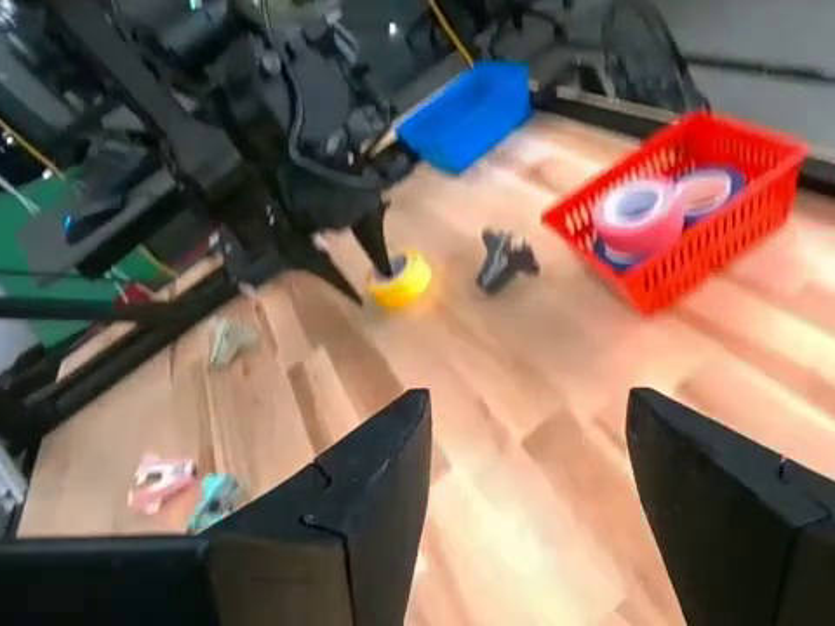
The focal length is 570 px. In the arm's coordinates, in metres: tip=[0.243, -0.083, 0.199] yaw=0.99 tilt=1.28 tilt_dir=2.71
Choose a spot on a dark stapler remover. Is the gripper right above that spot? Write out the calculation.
Dark stapler remover: at (508, 261)
Spot straight below the gripper: below the picture
Error right in the picture ≈ -0.071 m
Error up in the picture ≈ 0.321 m
Picture right, in the arm's axes = (cos(yaw), sin(yaw)) = (cos(0.99), sin(0.99)) = (0.549, 0.836)
Picture up, in the arm's axes = (-sin(yaw), cos(yaw)) = (-0.836, 0.549)
Move = error right * picture right + error up * picture up = -0.071 * (0.549, 0.836) + 0.321 * (-0.836, 0.549) = (-0.307, 0.117) m
New position = tip + move = (0.243, -0.083) + (-0.307, 0.117) = (-0.064, 0.034) m
Distance to move = sqrt((-0.307)^2 + 0.117^2) = 0.329 m
Lined up (within 0.02 m)? 0.329 >= 0.02, so no
